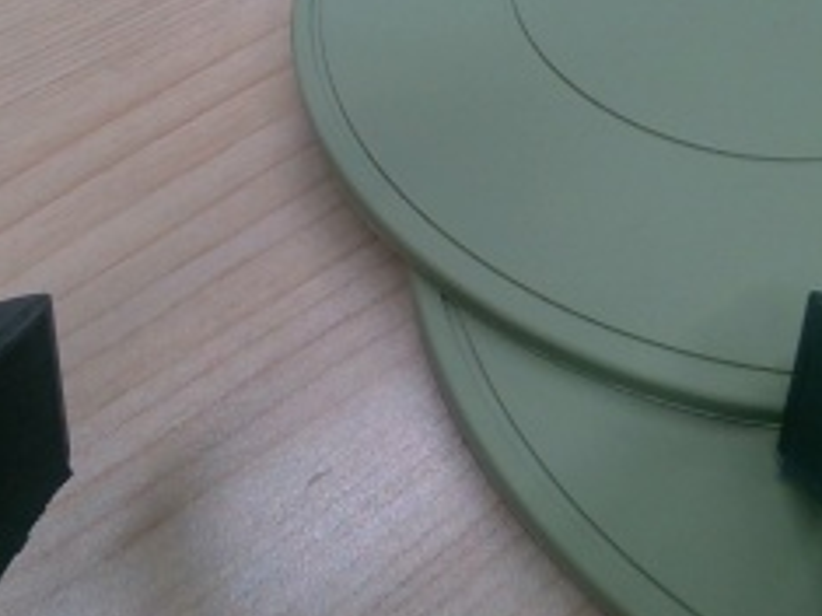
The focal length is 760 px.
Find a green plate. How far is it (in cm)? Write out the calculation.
Pixel: (641, 481)
Opposite edges: (611, 603), (762, 427)
Size in the image = sqrt((762 - 611)^2 + (603 - 427)^2) = 232 px
True size: about 3.1 cm
Depth = focal length * true size / size in the image = 760 * 3.1 / 232 = 10.2 cm
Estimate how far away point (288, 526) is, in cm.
11.1
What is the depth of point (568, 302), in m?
0.11
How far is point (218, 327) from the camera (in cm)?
12.8
